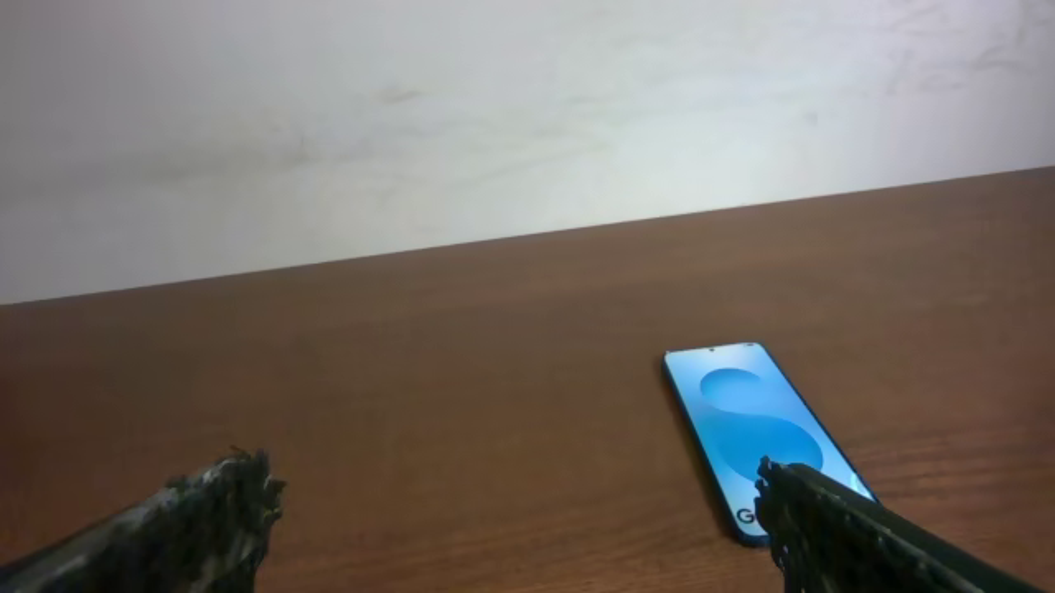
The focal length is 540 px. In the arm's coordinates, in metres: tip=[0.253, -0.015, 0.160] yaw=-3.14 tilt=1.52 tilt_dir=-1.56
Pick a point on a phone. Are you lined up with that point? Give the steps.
Phone: at (752, 419)
Going straight down, the gripper lands: below the image
Offset right in the image: about 0.123 m
Offset up in the image: about 0.187 m
Image right, in the arm's axes = (cos(yaw), sin(yaw)) = (cos(-3.14), sin(-3.14)) = (-1.000, -0.002)
Image up, in the arm's axes = (-sin(yaw), cos(yaw)) = (0.002, -1.000)
Move = offset right * image right + offset up * image up = 0.123 * (-1.000, -0.002) + 0.187 * (0.002, -1.000) = (-0.123, -0.187) m
New position = tip + move = (0.253, -0.015) + (-0.123, -0.187) = (0.130, -0.202) m
Distance to move = sqrt((-0.123)^2 + (-0.187)^2) = 0.224 m
Lined up (within 0.02 m)? 0.224 >= 0.02, so no
